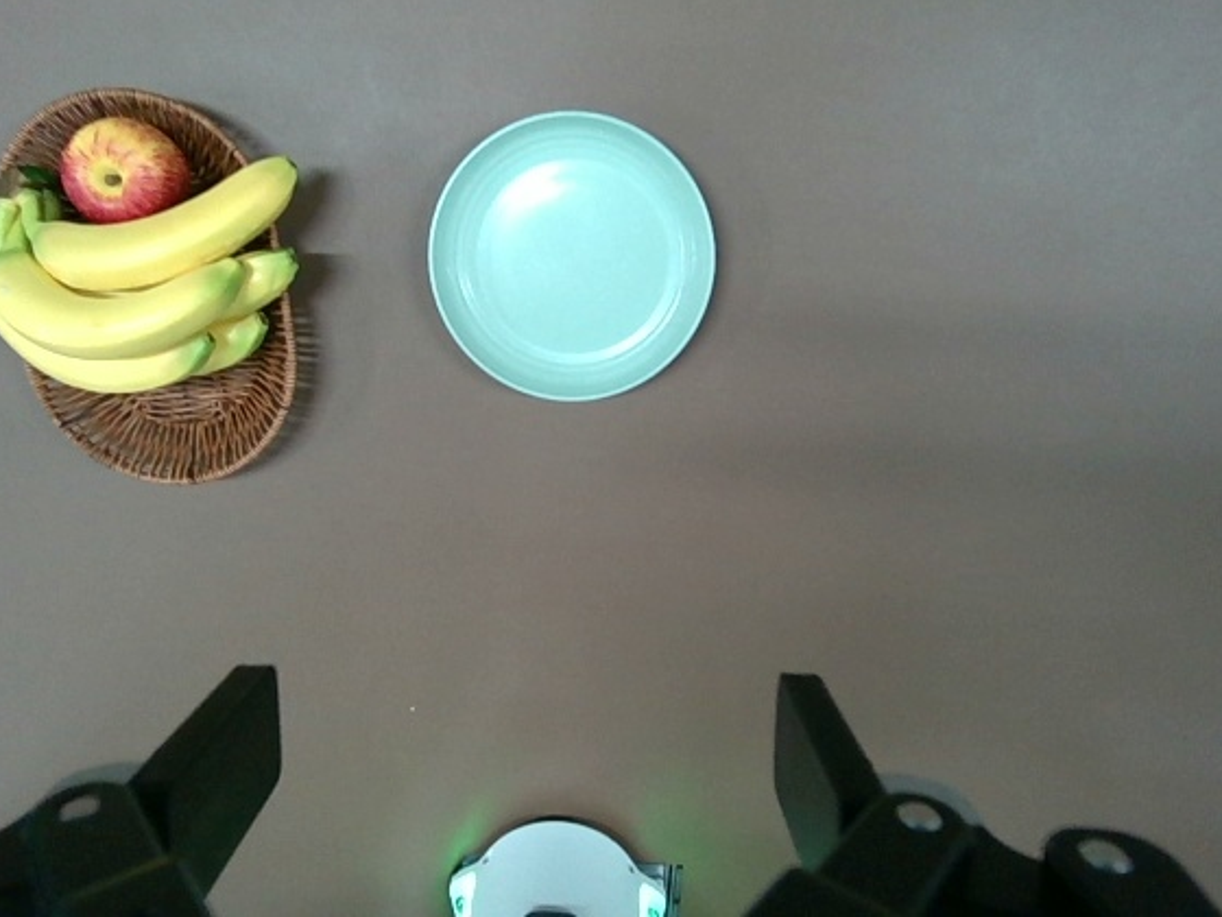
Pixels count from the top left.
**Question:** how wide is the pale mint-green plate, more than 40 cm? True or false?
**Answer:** false

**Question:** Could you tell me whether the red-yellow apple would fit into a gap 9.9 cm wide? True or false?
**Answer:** true

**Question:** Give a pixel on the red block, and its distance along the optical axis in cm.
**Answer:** not found

